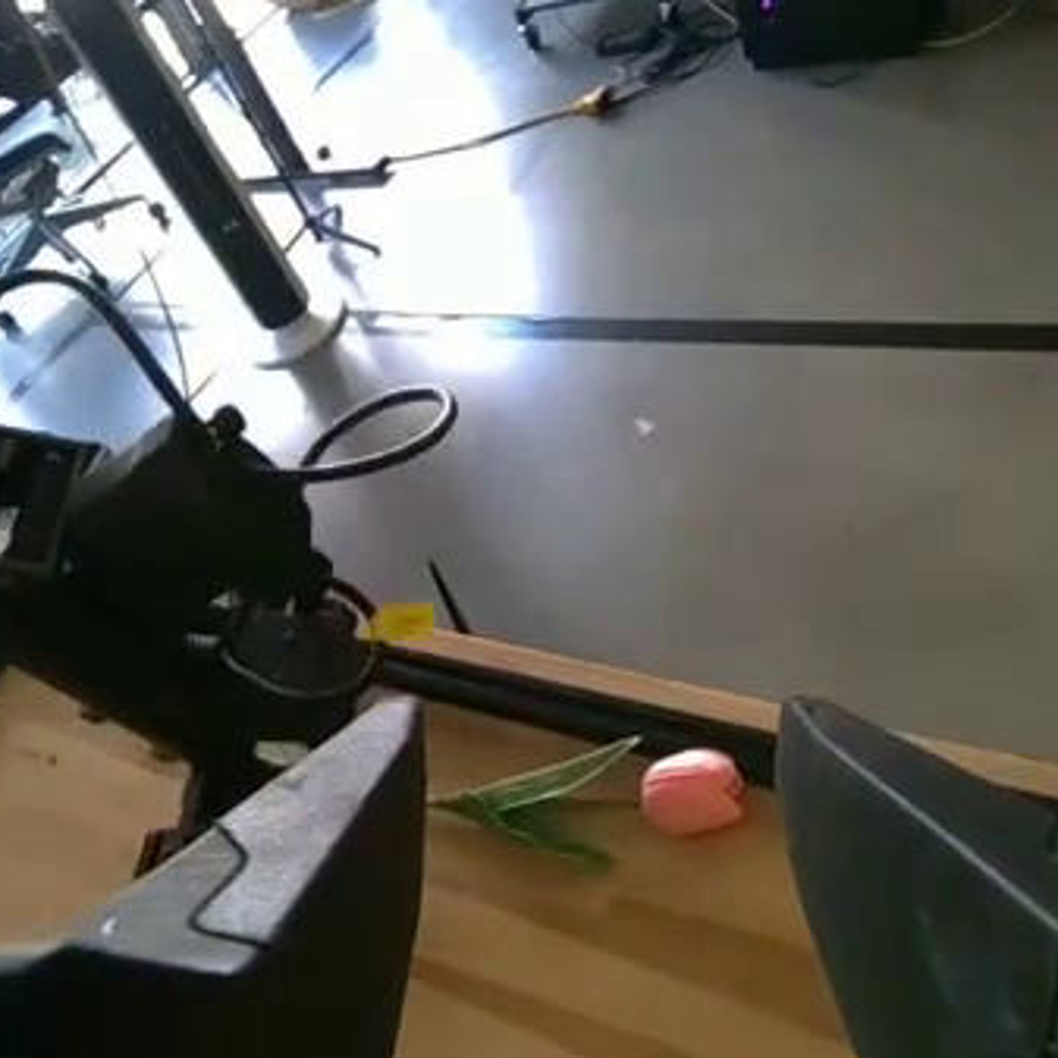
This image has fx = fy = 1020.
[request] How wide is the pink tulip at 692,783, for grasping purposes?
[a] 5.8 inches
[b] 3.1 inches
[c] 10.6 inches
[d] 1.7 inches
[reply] [d] 1.7 inches
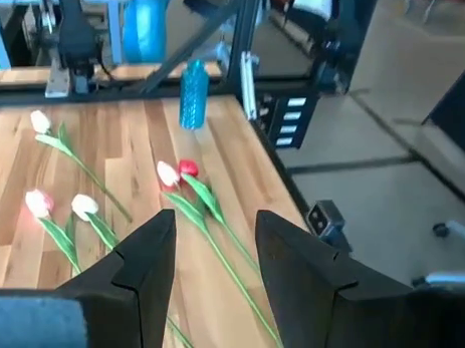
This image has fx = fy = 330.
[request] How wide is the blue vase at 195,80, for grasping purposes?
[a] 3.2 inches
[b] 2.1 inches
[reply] [b] 2.1 inches
